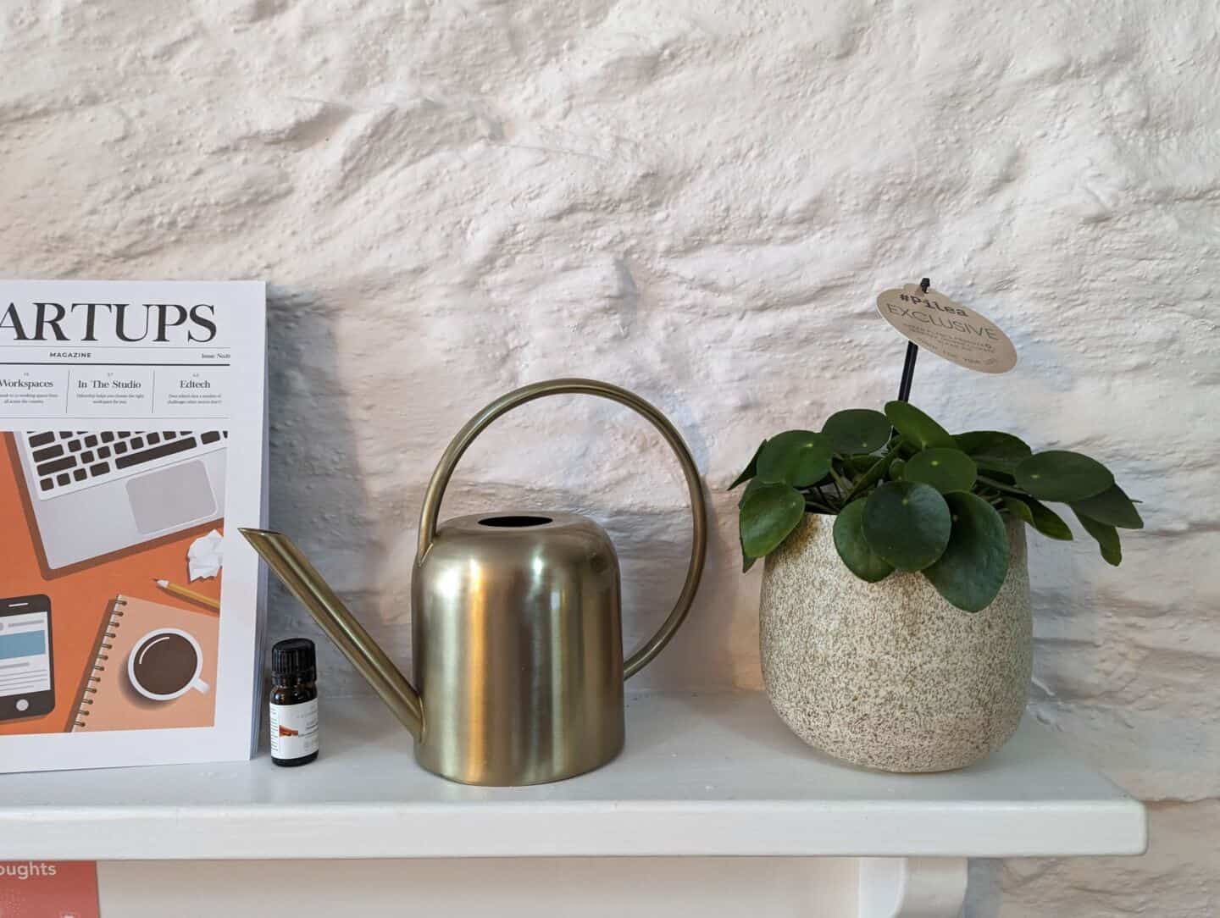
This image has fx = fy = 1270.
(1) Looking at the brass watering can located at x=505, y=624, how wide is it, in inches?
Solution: Looks like 9.4 in.
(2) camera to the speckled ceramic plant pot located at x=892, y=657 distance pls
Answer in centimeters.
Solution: The speckled ceramic plant pot located at x=892, y=657 sits about 68.3 cm away.
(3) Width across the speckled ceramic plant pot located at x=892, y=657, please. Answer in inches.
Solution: It measures about 6.0 in.
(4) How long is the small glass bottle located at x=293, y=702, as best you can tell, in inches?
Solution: Roughly 2.9 in.
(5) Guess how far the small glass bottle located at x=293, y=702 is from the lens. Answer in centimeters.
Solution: Somewhere near 73.5 cm.
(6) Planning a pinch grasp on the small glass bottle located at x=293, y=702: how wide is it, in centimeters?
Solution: Best guess: 2.6 cm.
